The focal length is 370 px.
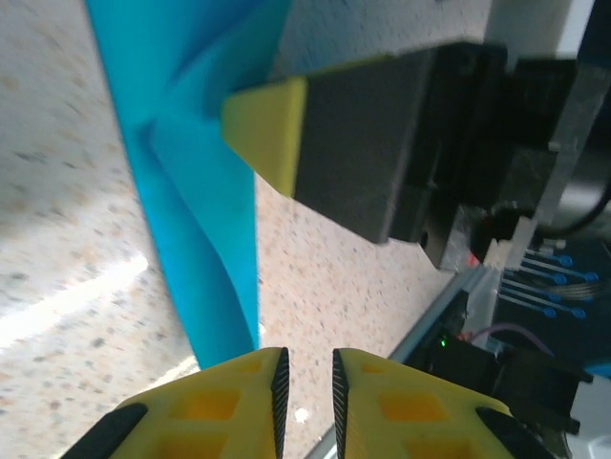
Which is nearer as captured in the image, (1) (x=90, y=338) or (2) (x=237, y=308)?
(1) (x=90, y=338)

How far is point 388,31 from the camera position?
0.696 feet

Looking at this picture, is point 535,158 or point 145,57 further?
point 145,57

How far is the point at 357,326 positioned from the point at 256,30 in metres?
0.215

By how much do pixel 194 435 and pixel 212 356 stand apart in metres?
0.117

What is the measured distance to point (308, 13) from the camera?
164mm

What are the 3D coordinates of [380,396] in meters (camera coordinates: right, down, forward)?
(0.014, 0.030, 0.067)

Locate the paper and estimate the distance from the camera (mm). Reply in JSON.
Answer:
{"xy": [195, 219], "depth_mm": 144}

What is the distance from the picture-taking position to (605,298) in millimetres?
576

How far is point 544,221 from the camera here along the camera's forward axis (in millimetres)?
102

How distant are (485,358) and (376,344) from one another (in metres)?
0.152

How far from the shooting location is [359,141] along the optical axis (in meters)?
0.108

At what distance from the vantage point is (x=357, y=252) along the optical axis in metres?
0.254

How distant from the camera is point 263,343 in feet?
0.662

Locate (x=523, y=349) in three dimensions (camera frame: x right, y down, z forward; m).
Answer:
(0.220, 0.121, 0.371)

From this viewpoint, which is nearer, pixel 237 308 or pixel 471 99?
pixel 471 99

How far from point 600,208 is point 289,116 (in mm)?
110

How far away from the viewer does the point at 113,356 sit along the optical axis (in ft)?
0.445
